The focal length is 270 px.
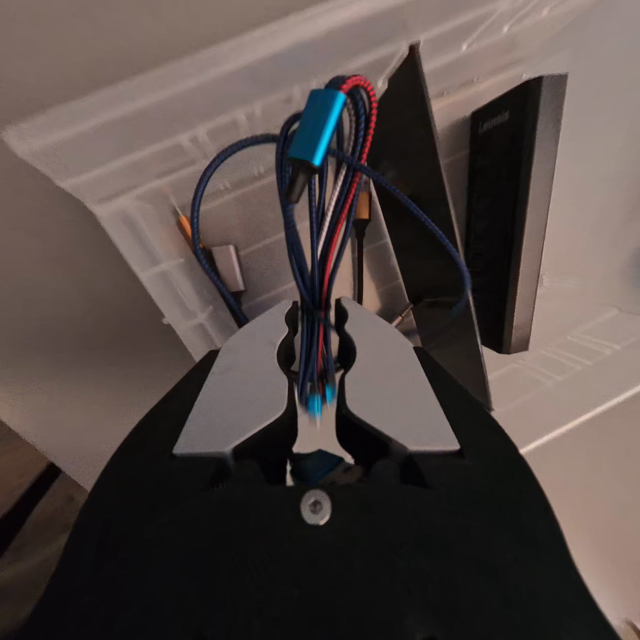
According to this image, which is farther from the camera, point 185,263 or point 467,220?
point 467,220

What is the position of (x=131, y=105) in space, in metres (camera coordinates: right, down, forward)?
(-0.053, -0.060, 0.075)

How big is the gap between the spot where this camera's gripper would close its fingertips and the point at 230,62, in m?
0.098

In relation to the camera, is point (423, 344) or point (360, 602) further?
point (423, 344)

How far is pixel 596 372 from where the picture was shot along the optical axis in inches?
6.81

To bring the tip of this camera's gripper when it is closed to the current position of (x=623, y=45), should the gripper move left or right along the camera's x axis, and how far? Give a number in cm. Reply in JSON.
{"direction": "right", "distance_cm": 22.5}

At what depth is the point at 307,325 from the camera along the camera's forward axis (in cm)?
13.5

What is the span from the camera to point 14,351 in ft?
0.573

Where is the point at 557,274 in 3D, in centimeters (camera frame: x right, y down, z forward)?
(21.6, -4.1, 24.5)

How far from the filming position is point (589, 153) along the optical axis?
0.218 meters

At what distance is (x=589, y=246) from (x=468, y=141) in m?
0.160

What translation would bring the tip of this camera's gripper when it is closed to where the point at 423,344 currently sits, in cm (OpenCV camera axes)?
(8.8, 2.8, 8.2)

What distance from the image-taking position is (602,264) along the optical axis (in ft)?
0.837

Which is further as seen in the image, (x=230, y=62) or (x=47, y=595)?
(x=230, y=62)

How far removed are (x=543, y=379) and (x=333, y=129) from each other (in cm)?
20.3

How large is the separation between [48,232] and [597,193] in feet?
1.347

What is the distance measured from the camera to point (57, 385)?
186 mm

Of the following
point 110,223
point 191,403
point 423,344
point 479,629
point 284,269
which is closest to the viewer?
point 479,629

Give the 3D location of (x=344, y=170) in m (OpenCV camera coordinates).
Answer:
(0.010, -0.061, 0.110)

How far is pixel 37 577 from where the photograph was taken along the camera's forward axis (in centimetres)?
104.6

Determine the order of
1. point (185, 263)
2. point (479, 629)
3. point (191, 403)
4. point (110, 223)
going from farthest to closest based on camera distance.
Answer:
point (185, 263)
point (110, 223)
point (191, 403)
point (479, 629)

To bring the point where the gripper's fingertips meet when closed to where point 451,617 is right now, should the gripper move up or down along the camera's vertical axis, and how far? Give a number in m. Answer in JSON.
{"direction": "down", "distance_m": 0.050}

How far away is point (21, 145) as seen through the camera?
74 millimetres

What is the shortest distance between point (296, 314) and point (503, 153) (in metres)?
0.168

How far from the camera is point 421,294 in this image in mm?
197

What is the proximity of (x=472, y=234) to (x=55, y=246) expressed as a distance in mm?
279

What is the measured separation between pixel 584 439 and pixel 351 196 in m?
0.468
